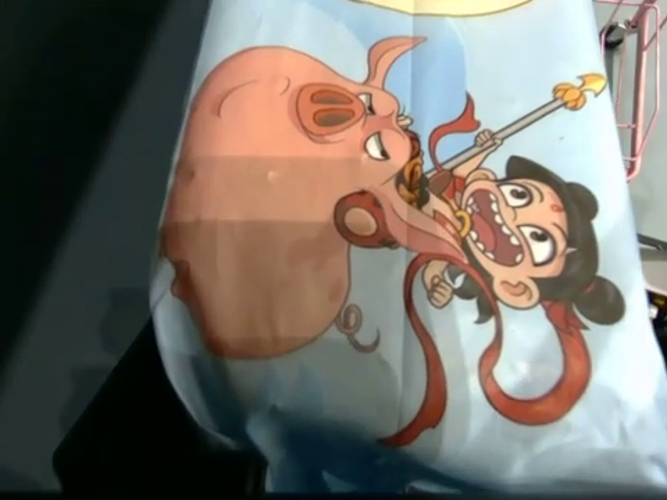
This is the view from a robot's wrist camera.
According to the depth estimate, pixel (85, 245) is 8 inches from the camera.
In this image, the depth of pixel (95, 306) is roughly 7 inches.
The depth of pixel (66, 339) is 7 inches.
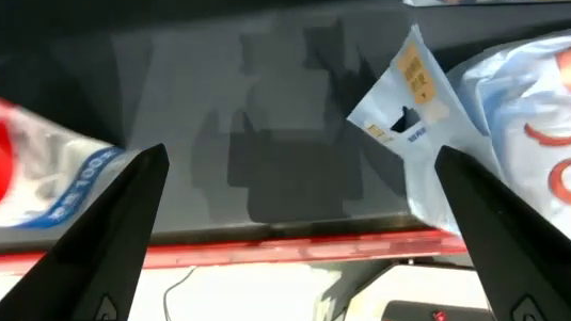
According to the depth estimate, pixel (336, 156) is 8 inches from the camera.
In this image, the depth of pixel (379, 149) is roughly 8 inches.
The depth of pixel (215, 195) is 8 inches.
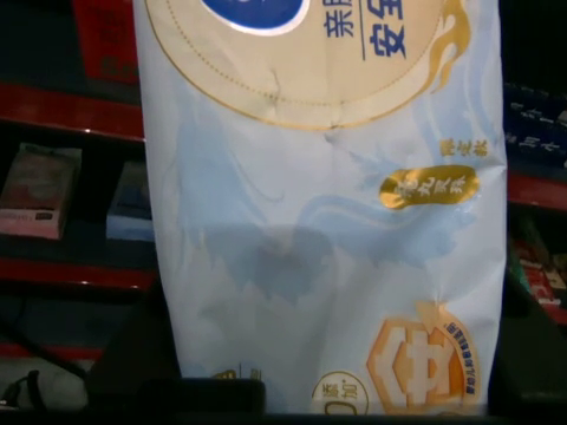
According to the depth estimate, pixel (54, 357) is 40 inches from the camera.
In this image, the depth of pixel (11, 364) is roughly 41 inches.
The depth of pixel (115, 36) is 15 inches.
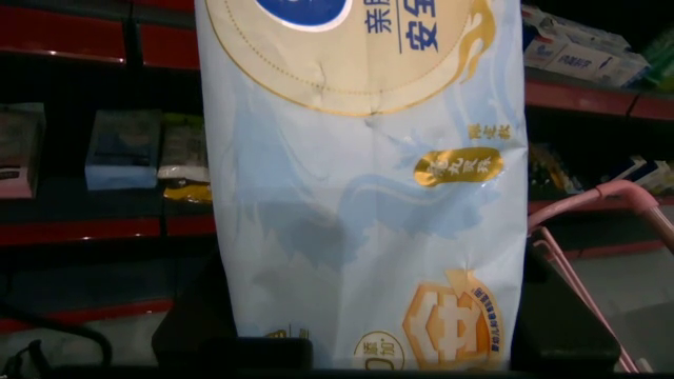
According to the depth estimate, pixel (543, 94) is 23 inches from the camera.
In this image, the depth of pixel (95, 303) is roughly 35 inches.
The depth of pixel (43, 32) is 13 inches.
